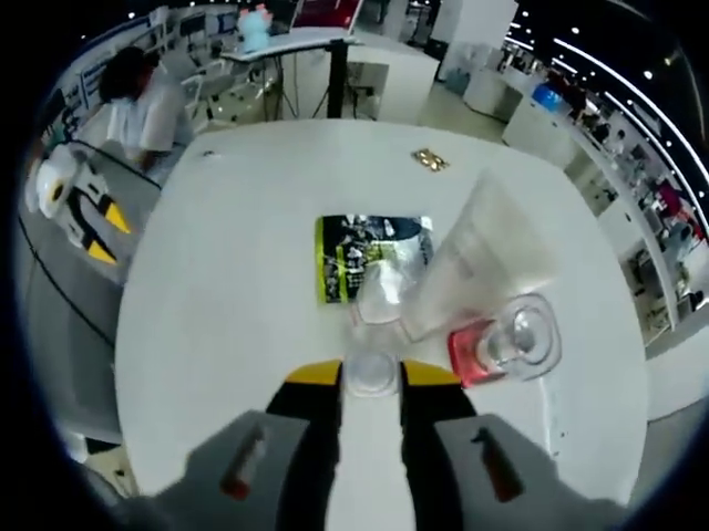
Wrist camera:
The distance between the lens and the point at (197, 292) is 21.5 centimeters.
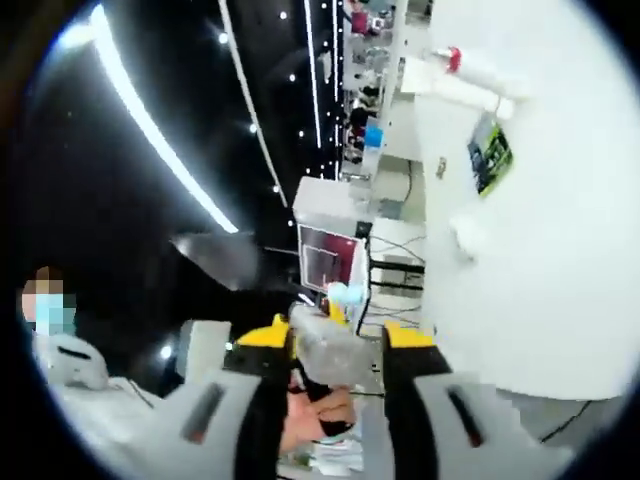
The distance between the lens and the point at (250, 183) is 318.3 centimeters.
